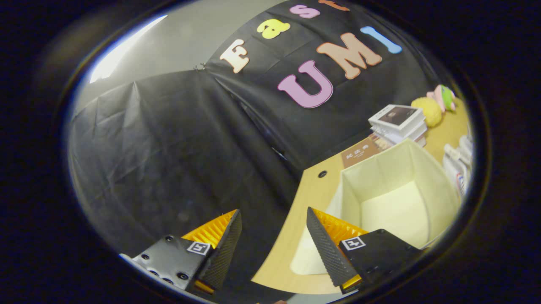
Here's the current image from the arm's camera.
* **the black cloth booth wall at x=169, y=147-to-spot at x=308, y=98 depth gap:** 250mm
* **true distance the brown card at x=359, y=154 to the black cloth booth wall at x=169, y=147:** 910mm
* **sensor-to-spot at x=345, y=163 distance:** 584mm
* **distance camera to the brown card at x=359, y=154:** 537mm
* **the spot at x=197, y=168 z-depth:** 616mm
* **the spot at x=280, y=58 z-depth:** 681mm
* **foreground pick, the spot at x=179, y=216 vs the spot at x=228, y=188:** The spot at x=179, y=216
